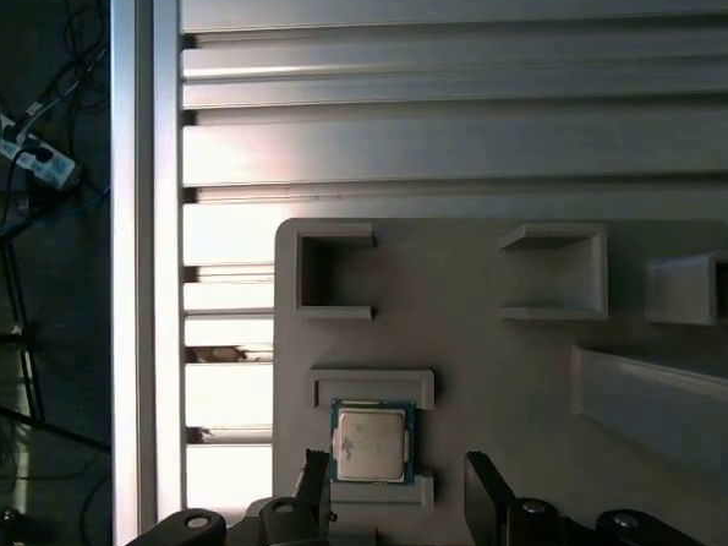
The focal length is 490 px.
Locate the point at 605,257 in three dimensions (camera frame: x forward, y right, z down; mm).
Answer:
(189, 95, -6)

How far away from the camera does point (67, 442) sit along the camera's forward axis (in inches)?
42.41

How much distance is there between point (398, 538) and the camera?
22.4cm

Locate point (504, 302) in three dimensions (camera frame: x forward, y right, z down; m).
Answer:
(0.228, 0.066, 0.014)

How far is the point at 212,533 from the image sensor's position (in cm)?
9.8

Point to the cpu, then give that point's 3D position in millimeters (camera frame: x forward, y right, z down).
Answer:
(372, 443), at (213, 4, 76)

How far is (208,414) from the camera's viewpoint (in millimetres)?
237

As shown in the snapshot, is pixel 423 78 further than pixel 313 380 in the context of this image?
Yes

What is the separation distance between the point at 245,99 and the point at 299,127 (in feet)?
0.10

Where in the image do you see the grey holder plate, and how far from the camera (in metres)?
[503, 373], 0.226 metres

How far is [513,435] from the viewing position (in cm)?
22.5

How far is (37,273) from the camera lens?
3.611ft

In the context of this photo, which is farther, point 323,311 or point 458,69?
point 458,69

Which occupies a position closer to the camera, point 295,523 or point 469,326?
point 295,523

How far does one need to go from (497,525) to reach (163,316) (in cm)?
19.0

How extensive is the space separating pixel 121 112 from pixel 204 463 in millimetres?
181

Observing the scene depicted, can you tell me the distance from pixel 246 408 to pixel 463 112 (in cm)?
18.1

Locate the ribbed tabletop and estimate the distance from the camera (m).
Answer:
[466,104], 0.241 m

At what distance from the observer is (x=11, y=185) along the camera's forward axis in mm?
1059

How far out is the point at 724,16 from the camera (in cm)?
23.8
